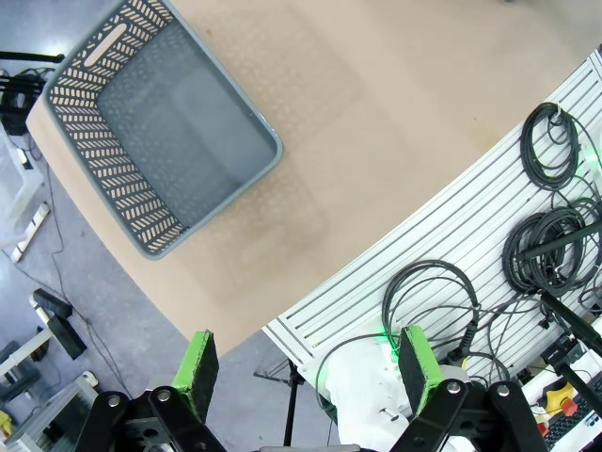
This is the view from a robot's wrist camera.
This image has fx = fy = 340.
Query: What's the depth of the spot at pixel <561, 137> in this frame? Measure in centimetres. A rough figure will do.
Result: 56
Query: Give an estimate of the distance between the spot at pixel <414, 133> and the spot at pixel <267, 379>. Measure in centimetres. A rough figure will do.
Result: 148
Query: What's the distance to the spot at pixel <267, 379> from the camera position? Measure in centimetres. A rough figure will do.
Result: 159
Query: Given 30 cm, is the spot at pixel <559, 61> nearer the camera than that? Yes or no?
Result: no
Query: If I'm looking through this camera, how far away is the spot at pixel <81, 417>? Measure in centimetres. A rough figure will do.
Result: 151
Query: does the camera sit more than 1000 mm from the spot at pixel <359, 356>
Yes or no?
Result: no
